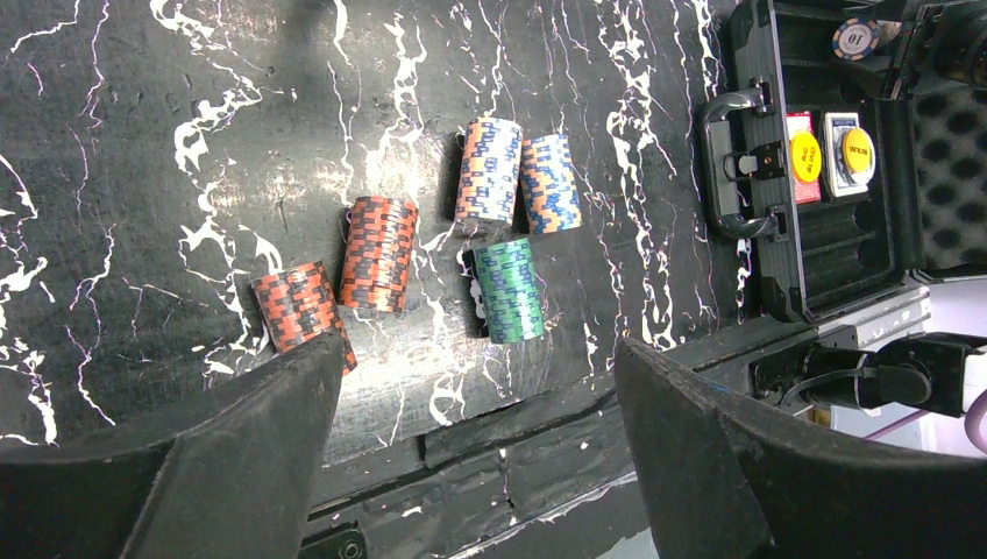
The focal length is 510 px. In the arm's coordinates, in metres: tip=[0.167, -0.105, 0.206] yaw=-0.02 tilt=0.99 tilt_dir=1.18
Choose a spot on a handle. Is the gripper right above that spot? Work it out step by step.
Handle: at (728, 170)
Going straight down, the gripper lands at: (329, 317)
Error right in the picture ≈ 0.349 m
Error up in the picture ≈ 0.128 m
Picture right, in the arm's axes = (cos(yaw), sin(yaw)) = (cos(-0.02), sin(-0.02)) = (1.000, -0.020)
Picture up, in the arm's axes = (-sin(yaw), cos(yaw)) = (0.020, 1.000)
Move = error right × picture right + error up × picture up = 0.349 × (1.000, -0.020) + 0.128 × (0.020, 1.000) = (0.352, 0.121) m
New position = tip + move = (0.167, -0.105) + (0.352, 0.121) = (0.519, 0.016) m
Distance to move = √(0.352² + 0.121²) = 0.372 m
Lined up (within 0.02 m)? 0.372 ≥ 0.02, so no
